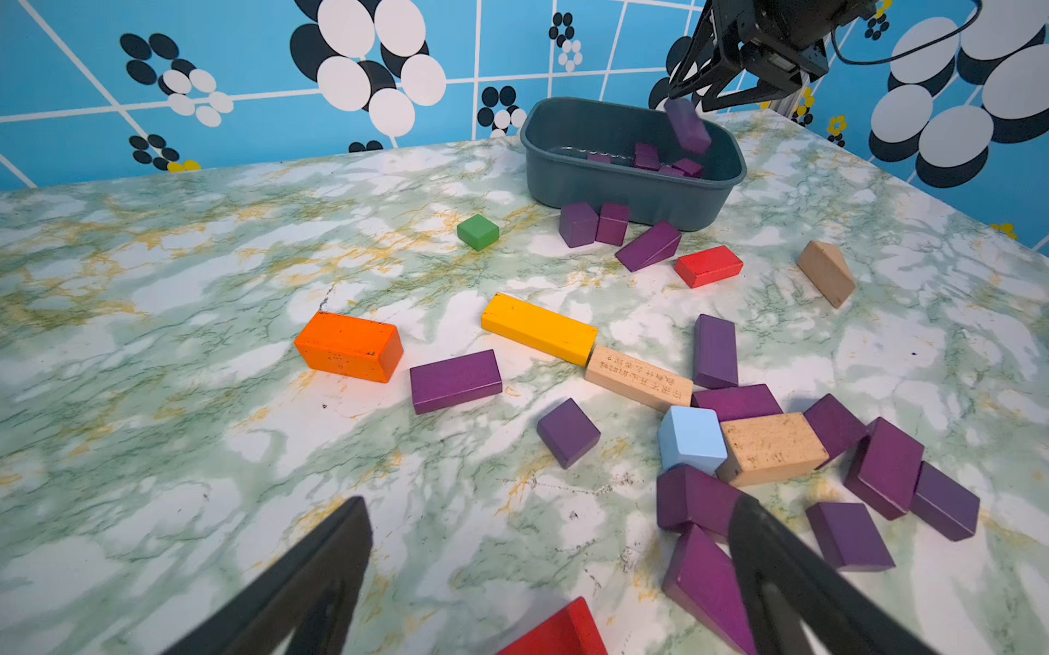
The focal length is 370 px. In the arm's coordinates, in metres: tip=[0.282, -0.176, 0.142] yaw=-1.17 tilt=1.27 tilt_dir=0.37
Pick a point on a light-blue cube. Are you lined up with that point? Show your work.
Light-blue cube: pixel (689, 438)
Spot straight below the gripper: (521, 609)
Offset right in the picture: about 0.098 m
Offset up in the picture: about 0.075 m
Picture right, in the arm's axes = (cos(yaw), sin(yaw)) = (cos(-1.17), sin(-1.17)) = (0.390, -0.921)
Picture up, in the arm's axes = (-sin(yaw), cos(yaw)) = (0.921, 0.390)
Move = offset right * picture right + offset up * picture up = 0.098 * (0.390, -0.921) + 0.075 * (0.921, 0.390) = (0.107, -0.061) m
Goal = tip + move = (0.282, -0.176) + (0.107, -0.061) = (0.389, -0.237) m
Length of the move = sqrt(0.107^2 + (-0.061)^2) = 0.123 m
Lined up (within 0.02 m)? 0.123 >= 0.02, so no
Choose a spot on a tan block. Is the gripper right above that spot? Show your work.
Tan block: pixel (771, 448)
Spot straight below the gripper: (521, 609)
Offset right in the picture: about 0.147 m
Offset up in the picture: about 0.070 m
Picture right, in the arm's axes = (cos(yaw), sin(yaw)) = (cos(-1.17), sin(-1.17)) = (0.390, -0.921)
Picture up, in the arm's axes = (-sin(yaw), cos(yaw)) = (0.921, 0.390)
Move = offset right * picture right + offset up * picture up = 0.147 * (0.390, -0.921) + 0.070 * (0.921, 0.390) = (0.122, -0.108) m
Goal = tip + move = (0.282, -0.176) + (0.122, -0.108) = (0.404, -0.284) m
Length of the move = sqrt(0.122^2 + (-0.108)^2) = 0.163 m
Lined up (within 0.02 m)? 0.163 >= 0.02, so no
